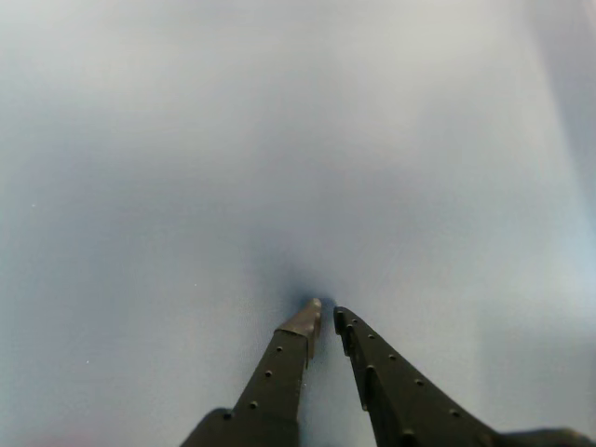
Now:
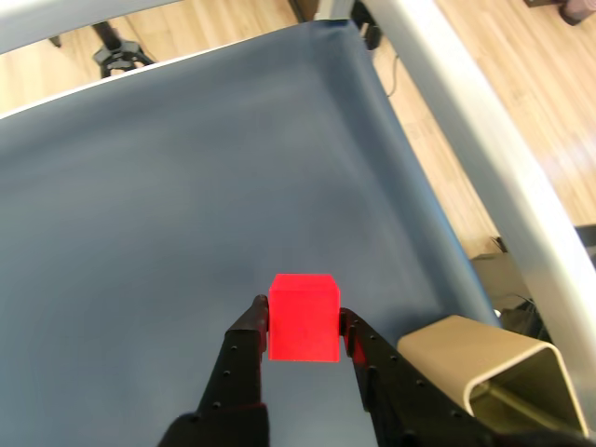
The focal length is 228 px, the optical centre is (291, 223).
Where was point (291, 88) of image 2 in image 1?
out of view
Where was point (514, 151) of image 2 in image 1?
out of view
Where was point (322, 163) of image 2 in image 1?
out of view
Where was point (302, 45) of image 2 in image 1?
out of view
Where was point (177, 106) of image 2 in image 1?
out of view
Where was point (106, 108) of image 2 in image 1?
out of view
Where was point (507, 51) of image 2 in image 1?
out of view
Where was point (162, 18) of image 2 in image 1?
out of view
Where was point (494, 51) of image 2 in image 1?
out of view
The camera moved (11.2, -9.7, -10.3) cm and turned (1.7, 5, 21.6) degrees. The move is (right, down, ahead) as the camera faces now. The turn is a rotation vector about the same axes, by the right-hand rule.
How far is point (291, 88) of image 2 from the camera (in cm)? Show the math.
Same point in image 1: out of view, so can't triangulate
Depth by eye ≈ 20.9 cm
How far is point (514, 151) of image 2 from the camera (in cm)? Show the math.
Same point in image 1: out of view, so can't triangulate
Depth by eye ≈ 14.3 cm
